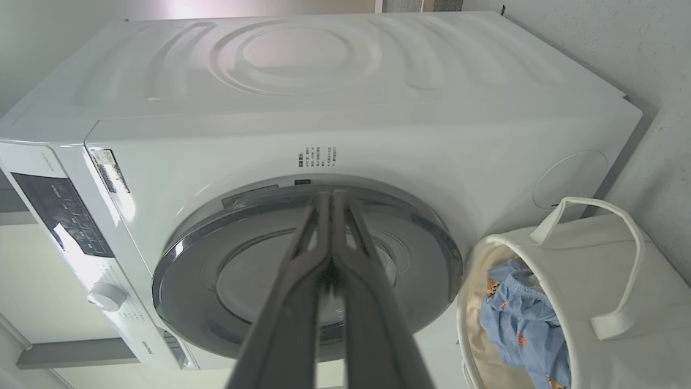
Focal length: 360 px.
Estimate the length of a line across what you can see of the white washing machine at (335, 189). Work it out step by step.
Real size ~ 81.4 cm
Edges: (24, 199), (600, 182)
Size in the image = sqrt((600 - 24)**2 + (199 - 182)**2) = 576 px
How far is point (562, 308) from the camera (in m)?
0.381
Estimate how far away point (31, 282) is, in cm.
132.8
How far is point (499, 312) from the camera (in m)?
0.525
